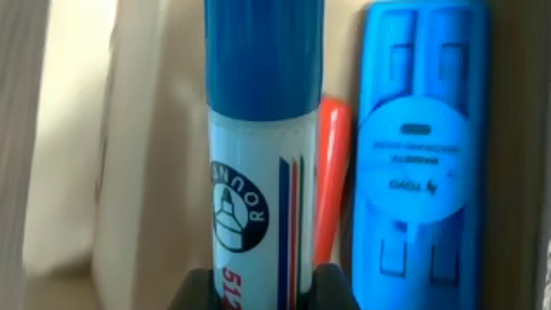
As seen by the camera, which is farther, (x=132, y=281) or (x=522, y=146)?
(x=522, y=146)

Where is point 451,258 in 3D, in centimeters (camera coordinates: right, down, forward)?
(7.4, 4.3, 24.6)

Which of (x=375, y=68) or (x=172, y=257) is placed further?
(x=375, y=68)

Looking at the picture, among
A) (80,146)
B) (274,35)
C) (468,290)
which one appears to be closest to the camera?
(274,35)

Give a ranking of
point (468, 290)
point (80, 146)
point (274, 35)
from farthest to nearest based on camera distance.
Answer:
point (80, 146)
point (468, 290)
point (274, 35)

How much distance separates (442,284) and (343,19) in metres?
0.135

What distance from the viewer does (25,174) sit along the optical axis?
0.381 m

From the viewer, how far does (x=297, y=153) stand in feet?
0.240

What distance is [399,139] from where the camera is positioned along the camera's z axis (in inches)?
9.64

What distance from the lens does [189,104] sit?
23.2cm

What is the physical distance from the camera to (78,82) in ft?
1.084

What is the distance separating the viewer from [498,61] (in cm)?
25.3

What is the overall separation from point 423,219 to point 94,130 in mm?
202

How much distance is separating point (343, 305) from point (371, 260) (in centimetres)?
17.9

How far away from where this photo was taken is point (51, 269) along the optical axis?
13.23 inches

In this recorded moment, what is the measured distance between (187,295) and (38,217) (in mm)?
275

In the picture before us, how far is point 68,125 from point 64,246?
73 millimetres

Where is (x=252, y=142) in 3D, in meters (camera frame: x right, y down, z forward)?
(-0.003, -0.002, 0.071)

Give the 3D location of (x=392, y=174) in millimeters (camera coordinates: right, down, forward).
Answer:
(50, 8, 246)

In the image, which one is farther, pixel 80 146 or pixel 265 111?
pixel 80 146

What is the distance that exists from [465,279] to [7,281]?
11.76 inches

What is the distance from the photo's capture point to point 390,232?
0.826ft

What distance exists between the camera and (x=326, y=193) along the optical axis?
0.840 ft
